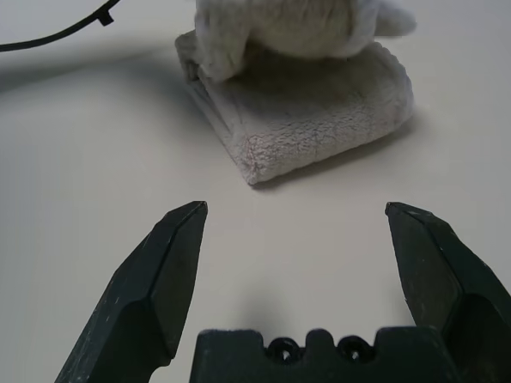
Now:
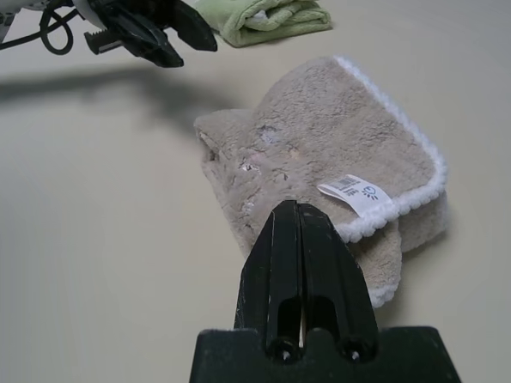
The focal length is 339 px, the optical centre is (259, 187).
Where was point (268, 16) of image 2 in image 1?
out of view
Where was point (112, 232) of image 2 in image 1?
[87, 132]
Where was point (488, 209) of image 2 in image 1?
[429, 97]
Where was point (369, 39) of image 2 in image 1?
out of view
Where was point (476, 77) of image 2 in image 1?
out of view
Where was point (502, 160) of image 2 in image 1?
[445, 60]
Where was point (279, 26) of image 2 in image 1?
out of view
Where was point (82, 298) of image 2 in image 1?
[65, 181]
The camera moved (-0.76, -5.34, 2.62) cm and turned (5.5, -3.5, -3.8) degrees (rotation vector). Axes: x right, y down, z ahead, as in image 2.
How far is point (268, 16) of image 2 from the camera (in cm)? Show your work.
In image 1: out of view, so can't triangulate
Estimated depth ≈ 45.1 cm
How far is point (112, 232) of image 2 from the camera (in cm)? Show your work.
In image 1: (87, 132)
Lens distortion: small
Corrected for the turn = (87, 132) rotated by (-5.5, 3.5, 3.8) degrees = (117, 156)
Disparity in y = 156 - 232 = -76 px
Pixels from centre = 156 - 187 = -31 px
Depth = (focal length · move down - pixels from centre · move ahead) / disparity = (339 · (-5.34) - (-31) · 2.62) / (-76) = (-1810.26 - (-81.22)) / (-76) = -1729.04 / (-76) = 22.8 cm
